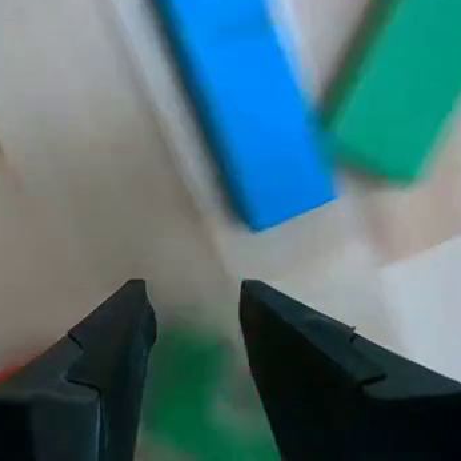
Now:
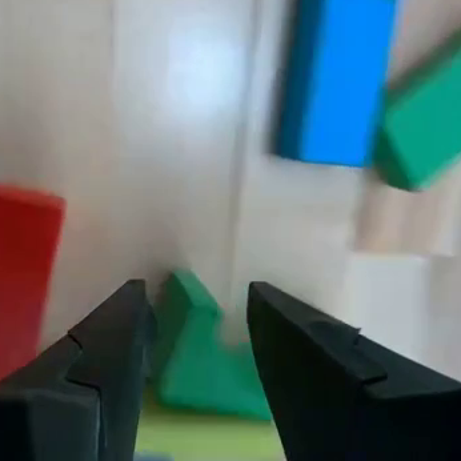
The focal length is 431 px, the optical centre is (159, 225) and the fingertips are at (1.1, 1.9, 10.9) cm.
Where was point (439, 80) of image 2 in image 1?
[377, 58]
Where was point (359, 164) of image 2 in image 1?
[334, 194]
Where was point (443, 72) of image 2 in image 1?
[377, 47]
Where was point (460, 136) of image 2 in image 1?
[437, 106]
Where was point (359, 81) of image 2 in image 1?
[276, 111]
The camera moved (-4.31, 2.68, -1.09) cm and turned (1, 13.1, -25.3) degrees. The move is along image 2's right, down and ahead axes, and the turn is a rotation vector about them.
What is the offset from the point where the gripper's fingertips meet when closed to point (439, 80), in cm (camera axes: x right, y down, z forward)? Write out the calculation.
Same point in image 1: (377, 58)
Lens distortion: small
Corrected for the turn = (377, 58) rotated by (-1, -13.1, 25.3) degrees = (309, 160)
Parallax in x = 309 - 439 = -130 px
Pixels from centre = 309 - 159 = 150 px
Depth = (focal length * move right - pixels from centre * move ahead) / parallax = (431 * (-4.31) - 150 * (-1.09)) / (-130) = (-1857.61 - (-163.5)) / (-130) = -1694.11 / (-130) = 13.0 cm
Right of the camera = (x - centre x) * depth / focal length = (439 - 159) * 13.0 / 431 = 8.4 cm
Down from the camera = (y - centre y) * depth / focal length = (80 - 225) * 13.0 / 431 = -4.4 cm
Offset = (right, down, depth) - fingertips = (8.4, -4.4, 13.0) - (1.1, 1.9, 10.9) = (7.3, -6.3, 2.1) cm
Is that point where the fingertips would close? no
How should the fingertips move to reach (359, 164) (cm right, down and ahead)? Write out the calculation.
Same point in image 1: (334, 194)
Lens distortion: small
Corrected for the turn = (334, 194) rotated by (-1, -13.1, 25.3) degrees = (225, 255)
Parallax in x = 225 - 359 = -134 px
Pixels from centre = 225 - 159 = 66 px
Depth = (focal length * move right - pixels from centre * move ahead) / parallax = (431 * (-4.31) - 66 * (-1.09)) / (-134) = (-1857.61 - (-71.94)) / (-134) = -1785.67 / (-134) = 13.3 cm
Right of the camera = (x - centre x) * depth / focal length = (359 - 159) * 13.3 / 431 = 6.2 cm
Down from the camera = (y - centre y) * depth / focal length = (164 - 225) * 13.3 / 431 = -1.9 cm
Offset = (right, down, depth) - fingertips = (6.2, -1.9, 13.3) - (1.1, 1.9, 10.9) = (5.1, -3.8, 2.4) cm
Is that point where the fingertips would close? no
